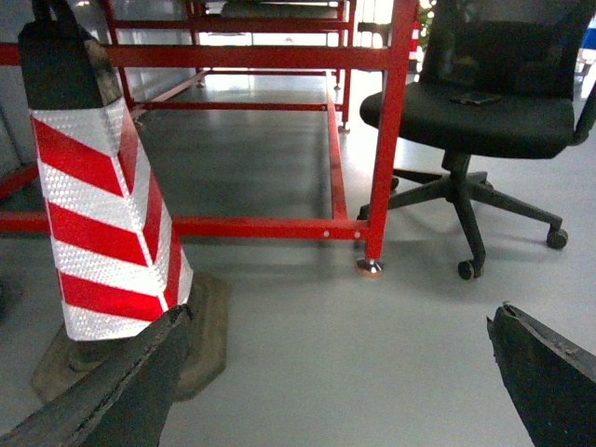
Q: What's the depth of the surface at x=48, y=147 in this frame? Roughly is fine.
A: Around 56 centimetres
Q: What's the z-distance of the surface at x=88, y=334 from the camera? Roughly is fine.
A: Around 69 centimetres
Q: which is nearer, the surface at x=345, y=410 or the surface at x=429, y=184
A: The surface at x=345, y=410
Q: Depth to the surface at x=538, y=38, please. Roughly is fine.
A: Around 103 centimetres
